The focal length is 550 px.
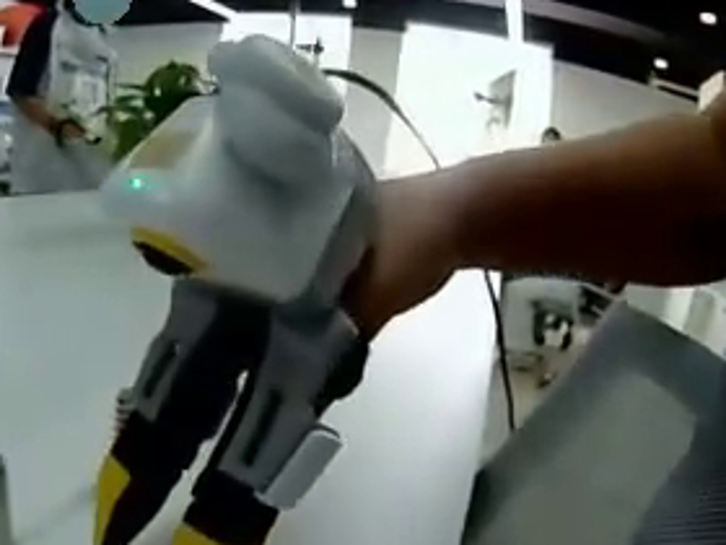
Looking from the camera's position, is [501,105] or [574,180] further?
[501,105]

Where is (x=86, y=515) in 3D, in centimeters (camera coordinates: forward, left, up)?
(24.9, 14.4, -13.2)

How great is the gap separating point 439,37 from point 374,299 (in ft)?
17.983

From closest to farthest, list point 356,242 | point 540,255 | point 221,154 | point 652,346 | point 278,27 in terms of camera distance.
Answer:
1. point 221,154
2. point 356,242
3. point 540,255
4. point 652,346
5. point 278,27

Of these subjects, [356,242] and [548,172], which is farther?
[548,172]

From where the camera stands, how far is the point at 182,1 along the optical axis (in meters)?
5.522

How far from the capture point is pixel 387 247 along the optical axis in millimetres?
212

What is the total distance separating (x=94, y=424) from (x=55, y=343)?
0.502 ft

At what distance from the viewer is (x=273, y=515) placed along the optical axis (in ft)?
0.597

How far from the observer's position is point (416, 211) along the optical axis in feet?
0.742

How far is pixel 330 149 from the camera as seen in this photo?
160mm

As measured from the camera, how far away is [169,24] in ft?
18.299

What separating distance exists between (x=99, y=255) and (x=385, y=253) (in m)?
0.721

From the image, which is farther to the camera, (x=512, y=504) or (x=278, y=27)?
(x=278, y=27)

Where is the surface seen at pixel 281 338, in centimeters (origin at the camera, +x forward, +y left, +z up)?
(18.9, 2.8, -2.3)

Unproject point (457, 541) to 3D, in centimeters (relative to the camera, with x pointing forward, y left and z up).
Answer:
(31.4, -6.8, -16.3)

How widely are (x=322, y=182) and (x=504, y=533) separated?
0.916 feet

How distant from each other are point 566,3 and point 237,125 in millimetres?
5255

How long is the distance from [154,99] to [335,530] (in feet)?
2.619

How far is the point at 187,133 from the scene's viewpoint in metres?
0.157

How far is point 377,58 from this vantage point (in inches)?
212.86

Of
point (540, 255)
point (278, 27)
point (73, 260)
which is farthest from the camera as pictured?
point (278, 27)

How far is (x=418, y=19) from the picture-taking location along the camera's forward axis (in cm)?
524.2
